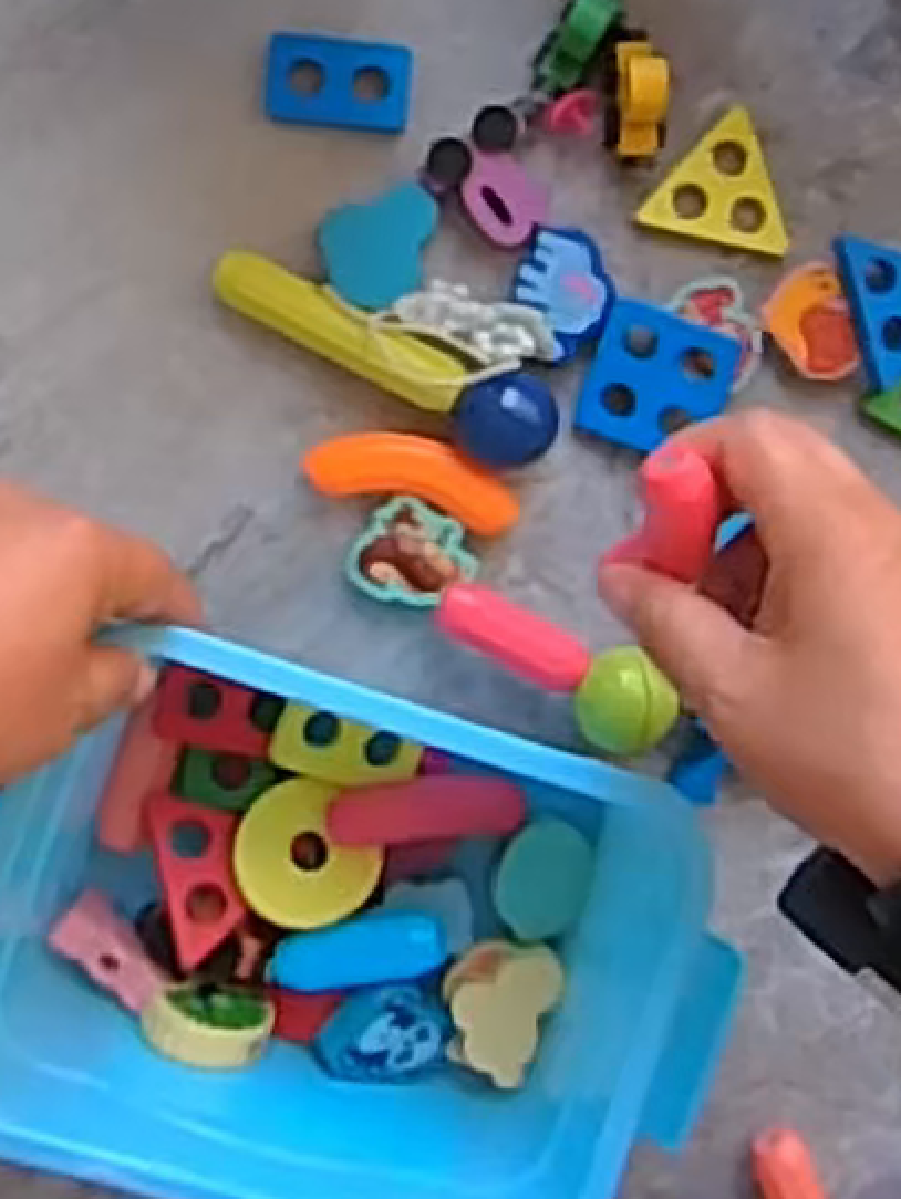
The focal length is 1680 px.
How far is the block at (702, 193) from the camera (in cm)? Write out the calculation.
Opposite edges: (633, 218), (785, 218)
Actual size ≈ 5.2 cm
Size in the image = 785 − 633 = 152 px
Distance = focal length × actual size / size in the image = 1680 × 5.2 / 152 = 57.5 cm
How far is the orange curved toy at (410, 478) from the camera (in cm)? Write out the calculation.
Opposite edges: (307, 453), (519, 512)
Actual size ≈ 7.3 cm
Size in the image = √((519 − 307)² + (512 − 453)²) = 220 px
Distance = focal length × actual size / size in the image = 1680 × 7.3 / 220 = 55.7 cm
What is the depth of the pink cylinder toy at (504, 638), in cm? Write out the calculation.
Opposite edges: (438, 599), (585, 677)
Actual size ≈ 5.5 cm
Size in the image = √((585 − 438)² + (677 − 599)²) = 166 px
Distance = focal length × actual size / size in the image = 1680 × 5.5 / 166 = 55.7 cm
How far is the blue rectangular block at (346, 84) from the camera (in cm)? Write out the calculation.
Opposite edges: (261, 76), (412, 90)
Actual size ≈ 5.0 cm
Size in the image = √((412 − 261)² + (90 − 76)²) = 152 px
Distance = focal length × actual size / size in the image = 1680 × 5.0 / 152 = 55.3 cm
